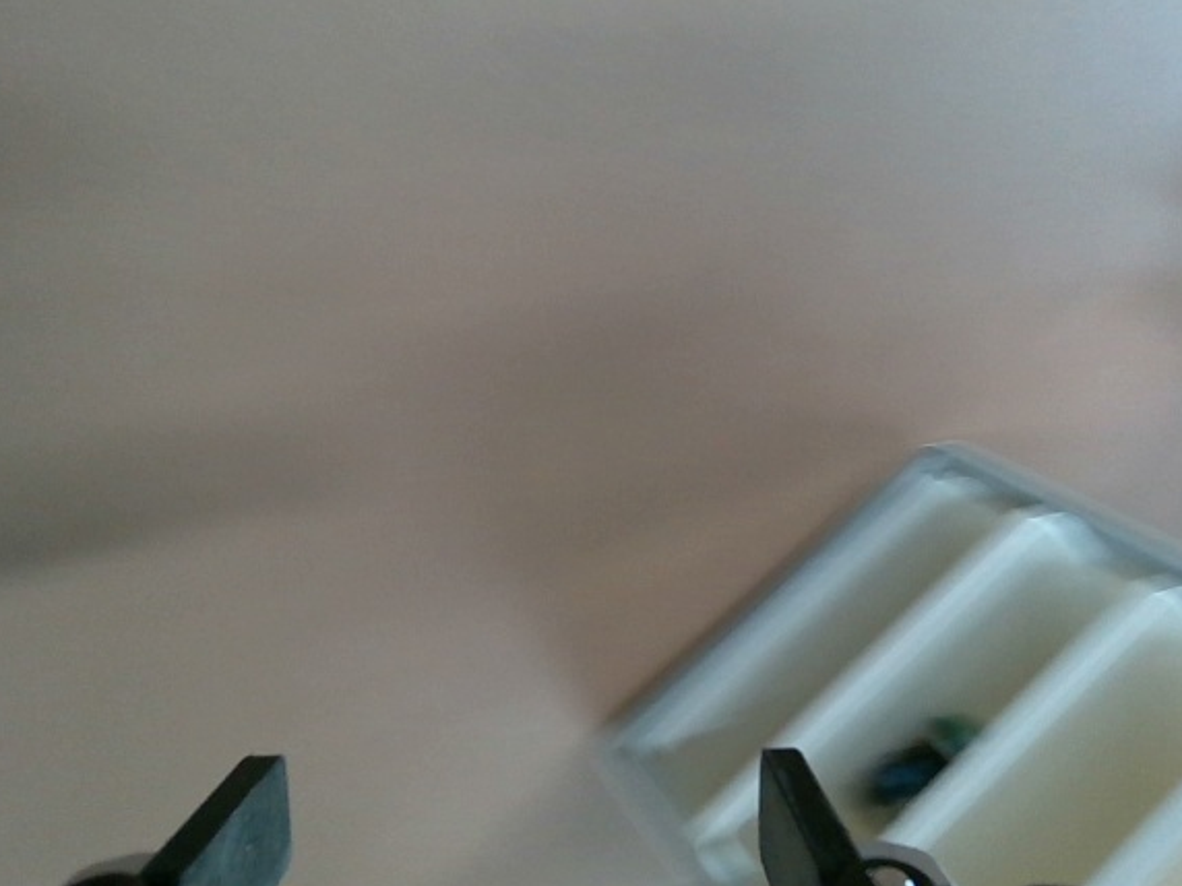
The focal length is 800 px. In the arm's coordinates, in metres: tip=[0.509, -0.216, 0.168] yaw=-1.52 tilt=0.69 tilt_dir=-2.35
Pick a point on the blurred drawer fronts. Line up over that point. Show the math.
Blurred drawer fronts: pixel (986, 645)
Where the gripper would land: (313, 411)
Gap right in the image ~ 0.333 m
Gap up in the image ~ -0.211 m
Image right, in the arm's axes = (cos(yaw), sin(yaw)) = (cos(-1.52), sin(-1.52)) = (0.051, -0.999)
Image up, in the arm's axes = (-sin(yaw), cos(yaw)) = (0.999, 0.051)
Move = gap right * image right + gap up * image up = 0.333 * (0.051, -0.999) + (-0.211) * (0.999, 0.051) = (-0.194, -0.343) m
Goal = tip + move = (0.509, -0.216) + (-0.194, -0.343) = (0.315, -0.559) m
Length of the move = sqrt((-0.194)**2 + (-0.343)**2) = 0.394 m
Lined up already (within 0.02 m)? 0.394 >= 0.02, so no
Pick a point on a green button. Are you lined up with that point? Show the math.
Green button: pixel (926, 758)
Where the gripper would land: (313, 411)
Gap right in the image ~ 0.280 m
Gap up in the image ~ -0.265 m
Image right, in the arm's axes = (cos(yaw), sin(yaw)) = (cos(-1.52), sin(-1.52)) = (0.051, -0.999)
Image up, in the arm's axes = (-sin(yaw), cos(yaw)) = (0.999, 0.051)
Move = gap right * image right + gap up * image up = 0.280 * (0.051, -0.999) + (-0.265) * (0.999, 0.051) = (-0.250, -0.293) m
Goal = tip + move = (0.509, -0.216) + (-0.250, -0.293) = (0.259, -0.509) m
Length of the move = sqrt((-0.250)**2 + (-0.293)**2) = 0.385 m
Lined up (within 0.02 m)? 0.385 >= 0.02, so no
